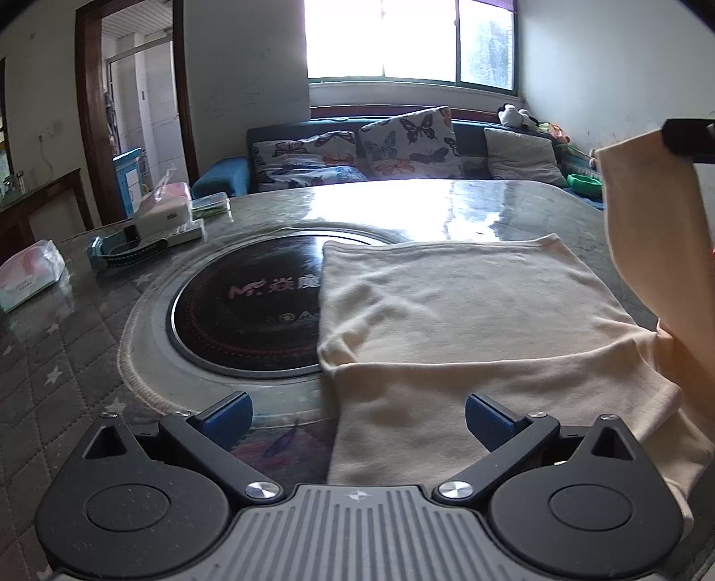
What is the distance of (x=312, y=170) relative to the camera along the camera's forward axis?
1639 mm

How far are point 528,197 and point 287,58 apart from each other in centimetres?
185.4

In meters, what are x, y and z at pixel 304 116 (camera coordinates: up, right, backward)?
(1.235, -0.349, -1.813)

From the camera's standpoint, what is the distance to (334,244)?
0.34 m

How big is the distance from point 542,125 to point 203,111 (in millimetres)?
2498

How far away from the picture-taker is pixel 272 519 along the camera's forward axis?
49 millimetres

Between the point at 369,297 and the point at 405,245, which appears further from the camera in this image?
the point at 405,245

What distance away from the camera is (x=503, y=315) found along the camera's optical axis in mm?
247

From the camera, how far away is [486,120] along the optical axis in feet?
7.46

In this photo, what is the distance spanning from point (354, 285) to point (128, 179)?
329.9 cm

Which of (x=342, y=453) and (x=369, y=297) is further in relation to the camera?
(x=369, y=297)

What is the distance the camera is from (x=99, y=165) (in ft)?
5.38

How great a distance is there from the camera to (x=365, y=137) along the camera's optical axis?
1780mm

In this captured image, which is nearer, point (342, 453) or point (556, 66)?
point (342, 453)

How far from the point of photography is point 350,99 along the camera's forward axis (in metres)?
2.28

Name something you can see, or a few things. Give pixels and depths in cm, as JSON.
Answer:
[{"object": "round black induction hob", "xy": [246, 309], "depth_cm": 28.0}, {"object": "box", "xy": [166, 215], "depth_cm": 40.2}, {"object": "cream garment", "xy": [469, 313], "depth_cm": 25.2}]

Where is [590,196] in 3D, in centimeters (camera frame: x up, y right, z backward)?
(75.8, 149.5, -167.8)

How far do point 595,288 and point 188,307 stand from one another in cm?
39.7
